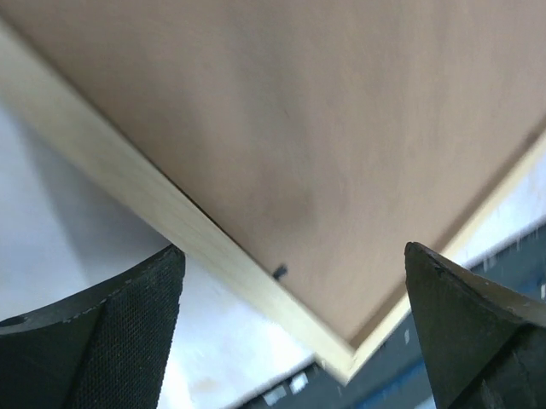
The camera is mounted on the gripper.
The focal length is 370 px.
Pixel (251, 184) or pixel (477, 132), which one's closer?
pixel (251, 184)
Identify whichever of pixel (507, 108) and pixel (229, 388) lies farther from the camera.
pixel (507, 108)
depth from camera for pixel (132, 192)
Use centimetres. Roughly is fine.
14
